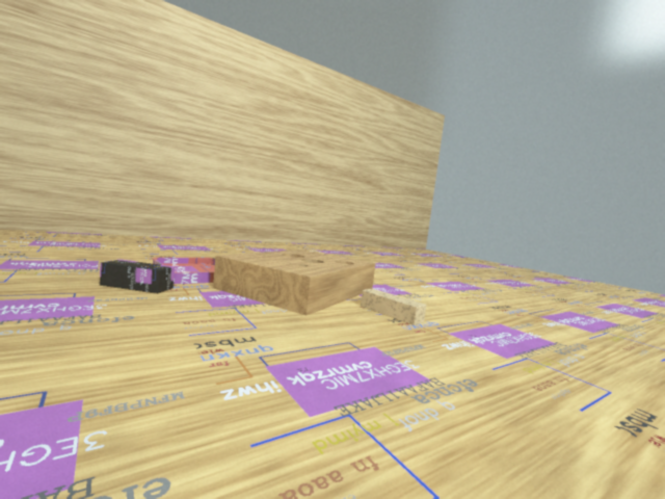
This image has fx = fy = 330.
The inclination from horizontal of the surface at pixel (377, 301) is 89°.
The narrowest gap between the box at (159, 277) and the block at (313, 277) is 0.047m.
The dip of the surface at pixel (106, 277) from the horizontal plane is 90°.
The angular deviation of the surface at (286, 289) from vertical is 0°.
